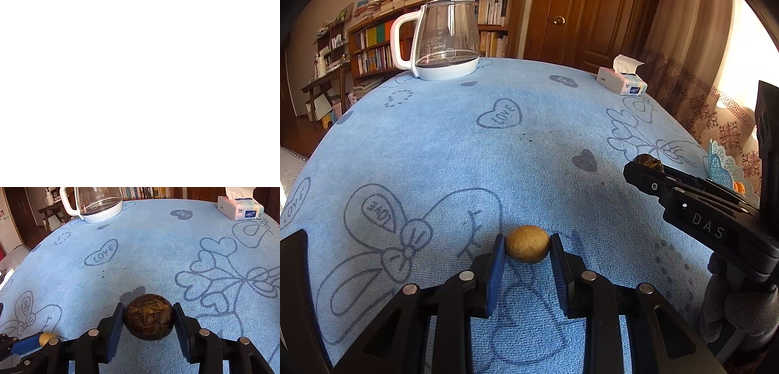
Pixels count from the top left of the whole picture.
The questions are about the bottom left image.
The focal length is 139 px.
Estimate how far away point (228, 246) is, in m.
0.22
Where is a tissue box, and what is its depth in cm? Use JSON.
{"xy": [240, 208], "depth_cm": 27.5}
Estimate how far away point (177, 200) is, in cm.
44.7
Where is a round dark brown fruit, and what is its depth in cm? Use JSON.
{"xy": [148, 316], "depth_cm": 10.1}
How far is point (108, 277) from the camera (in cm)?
20.9
